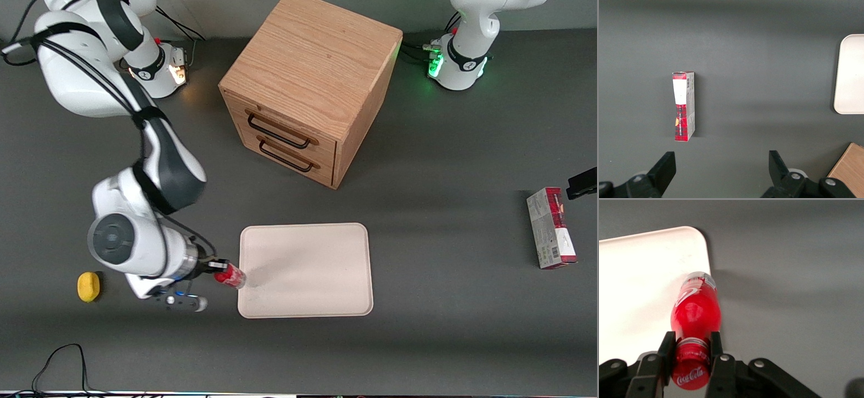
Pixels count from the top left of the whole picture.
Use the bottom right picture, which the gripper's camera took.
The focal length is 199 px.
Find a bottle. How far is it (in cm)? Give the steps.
Pixel: (694, 308)
Opposite edges: (673, 331), (718, 331)
Size in pixels = 718 - 673 = 45 px
Actual size ≈ 3.8 cm
Distance from the camera = focal length × actual size / size in pixels = 199 × 3.8 / 45 = 16.8 cm
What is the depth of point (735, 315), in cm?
36.2
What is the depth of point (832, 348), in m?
0.352
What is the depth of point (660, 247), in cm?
35.2
